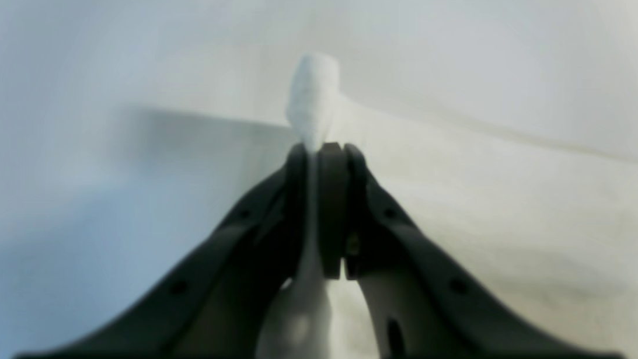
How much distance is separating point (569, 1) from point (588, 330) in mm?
224

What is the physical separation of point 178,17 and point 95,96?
6.3cm

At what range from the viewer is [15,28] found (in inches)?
6.59

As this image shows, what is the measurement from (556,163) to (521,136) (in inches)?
0.99

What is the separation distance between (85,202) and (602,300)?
0.868 feet

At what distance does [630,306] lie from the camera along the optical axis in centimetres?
16.4

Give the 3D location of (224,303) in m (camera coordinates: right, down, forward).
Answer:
(-0.020, 0.026, 0.066)

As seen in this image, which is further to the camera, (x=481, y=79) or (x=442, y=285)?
(x=481, y=79)

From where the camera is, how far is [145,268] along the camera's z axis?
0.143 meters

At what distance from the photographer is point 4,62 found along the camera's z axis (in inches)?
6.36

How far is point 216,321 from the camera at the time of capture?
0.206ft

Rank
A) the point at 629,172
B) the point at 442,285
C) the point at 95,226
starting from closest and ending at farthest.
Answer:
the point at 442,285 < the point at 95,226 < the point at 629,172

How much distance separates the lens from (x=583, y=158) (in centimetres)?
18.7

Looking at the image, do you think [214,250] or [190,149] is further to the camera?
[190,149]

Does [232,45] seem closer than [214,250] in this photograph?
No

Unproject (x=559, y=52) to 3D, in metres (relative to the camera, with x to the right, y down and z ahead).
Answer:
(0.162, -0.085, 0.211)

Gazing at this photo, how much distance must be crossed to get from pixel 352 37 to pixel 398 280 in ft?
0.523

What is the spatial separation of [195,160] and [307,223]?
8.7 cm

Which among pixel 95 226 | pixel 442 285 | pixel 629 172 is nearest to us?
pixel 442 285

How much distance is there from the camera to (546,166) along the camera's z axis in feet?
0.597

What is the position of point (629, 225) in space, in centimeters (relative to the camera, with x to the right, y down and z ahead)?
(17.9, 2.7, 17.8)

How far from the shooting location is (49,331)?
0.431 feet

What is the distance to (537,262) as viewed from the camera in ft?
0.541
